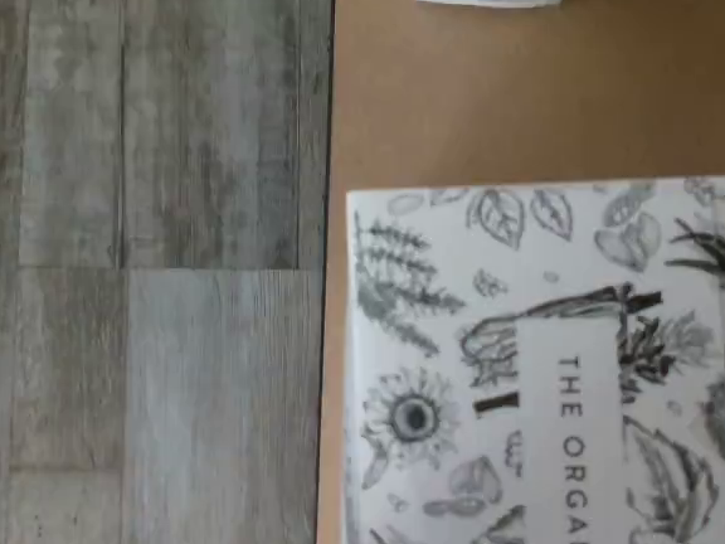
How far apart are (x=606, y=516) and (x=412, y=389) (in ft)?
0.107

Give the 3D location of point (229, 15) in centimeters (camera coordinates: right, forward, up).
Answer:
(-6.6, 38.3, 12.7)

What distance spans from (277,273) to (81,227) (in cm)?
9.8

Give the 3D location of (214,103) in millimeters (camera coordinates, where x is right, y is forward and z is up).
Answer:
(-73, 379, 83)

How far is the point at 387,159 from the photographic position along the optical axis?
0.303 m

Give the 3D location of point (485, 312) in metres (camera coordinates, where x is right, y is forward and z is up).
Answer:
(0.018, 0.114, -0.006)

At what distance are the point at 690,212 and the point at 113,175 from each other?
313 mm

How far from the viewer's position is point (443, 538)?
0.110 m

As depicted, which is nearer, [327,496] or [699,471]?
[699,471]

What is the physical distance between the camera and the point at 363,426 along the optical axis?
115 mm

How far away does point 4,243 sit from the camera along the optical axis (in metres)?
0.371

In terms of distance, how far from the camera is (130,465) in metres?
0.362

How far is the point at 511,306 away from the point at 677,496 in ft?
0.116

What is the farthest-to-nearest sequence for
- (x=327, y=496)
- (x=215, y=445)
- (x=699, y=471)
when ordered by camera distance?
(x=215, y=445)
(x=327, y=496)
(x=699, y=471)

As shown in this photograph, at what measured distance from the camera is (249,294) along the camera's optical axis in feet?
1.218

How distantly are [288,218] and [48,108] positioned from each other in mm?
129

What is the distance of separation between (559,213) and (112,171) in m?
0.303

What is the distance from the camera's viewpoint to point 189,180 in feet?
1.232

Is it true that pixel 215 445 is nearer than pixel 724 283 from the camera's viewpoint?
No

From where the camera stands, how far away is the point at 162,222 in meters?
0.373

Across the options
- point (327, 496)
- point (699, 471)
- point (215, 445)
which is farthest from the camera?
point (215, 445)

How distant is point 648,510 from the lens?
0.108 meters

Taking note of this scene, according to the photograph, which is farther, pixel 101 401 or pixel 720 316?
pixel 101 401
